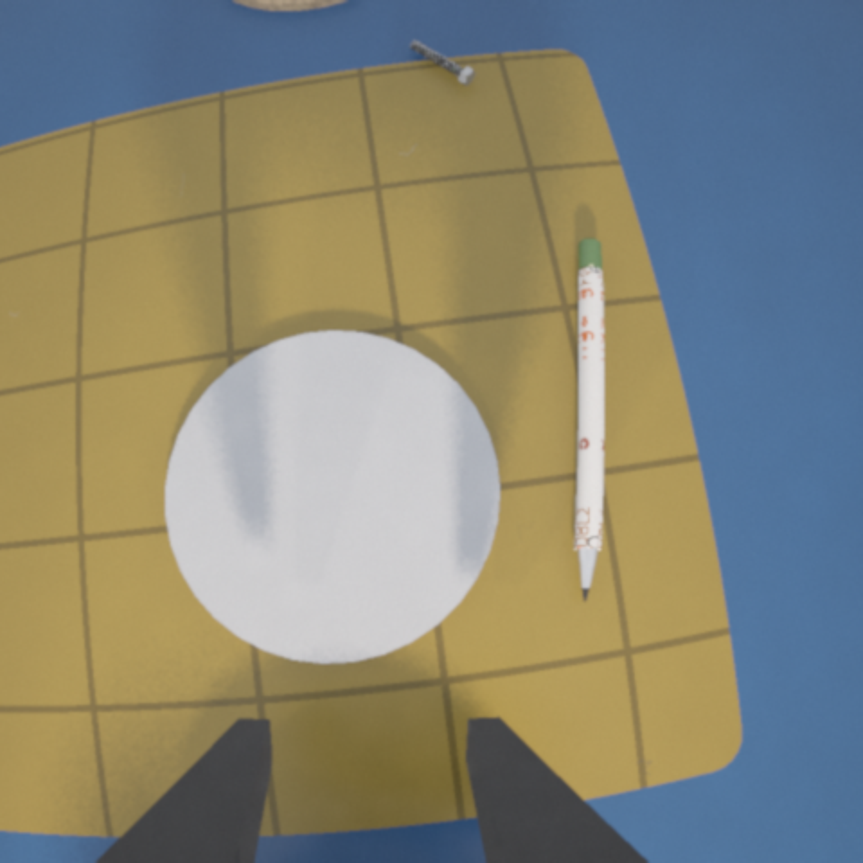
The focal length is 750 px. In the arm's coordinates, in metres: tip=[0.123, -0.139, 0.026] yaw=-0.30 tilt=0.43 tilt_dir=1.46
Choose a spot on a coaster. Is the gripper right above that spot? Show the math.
Coaster: pixel (331, 497)
Where the gripper would land: (379, 723)
Offset right in the image ≈ -0.013 m
Offset up in the image ≈ 0.064 m
Image right, in the arm's axes = (cos(yaw), sin(yaw)) = (cos(-0.30), sin(-0.30)) = (0.955, -0.296)
Image up, in the arm's axes = (-sin(yaw), cos(yaw)) = (0.296, 0.955)
Move = offset right · image right + offset up · image up = -0.013 · (0.955, -0.296) + 0.064 · (0.296, 0.955) = (0.007, 0.065) m
Goal = tip + move = (0.123, -0.139) + (0.007, 0.065) = (0.130, -0.074) m
Distance to move = √(0.007² + 0.065²) = 0.065 m
Lined up (within 0.02 m)? 0.065 ≥ 0.02, so no
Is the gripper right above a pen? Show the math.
Pen: pixel (590, 410)
Where the gripper would land: (379, 723)
Offset right in the image ≈ 0.061 m
Offset up in the image ≈ 0.087 m
Image right, in the arm's axes = (cos(yaw), sin(yaw)) = (cos(-0.30), sin(-0.30)) = (0.955, -0.296)
Image up, in the arm's axes = (-sin(yaw), cos(yaw)) = (0.296, 0.955)
Move = offset right · image right + offset up · image up = 0.061 · (0.955, -0.296) + 0.087 · (0.296, 0.955) = (0.084, 0.065) m
Goal = tip + move = (0.123, -0.139) + (0.084, 0.065) = (0.207, -0.074) m
Distance to move = √(0.084² + 0.065²) = 0.106 m
Lined up (within 0.02 m)? 0.106 ≥ 0.02, so no
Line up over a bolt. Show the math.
Bolt: pixel (444, 63)
Where the gripper would land: (379, 723)
Offset right in the image ≈ 0.025 m
Offset up in the image ≈ 0.221 m
Image right, in the arm's axes = (cos(yaw), sin(yaw)) = (cos(-0.30), sin(-0.30)) = (0.955, -0.296)
Image up, in the arm's axes = (-sin(yaw), cos(yaw)) = (0.296, 0.955)
Move = offset right · image right + offset up · image up = 0.025 · (0.955, -0.296) + 0.221 · (0.296, 0.955) = (0.089, 0.204) m
Goal = tip + move = (0.123, -0.139) + (0.089, 0.204) = (0.212, 0.065) m
Distance to move = √(0.089² + 0.204²) = 0.223 m
Lined up already (within 0.02 m)? 0.223 ≥ 0.02, so no
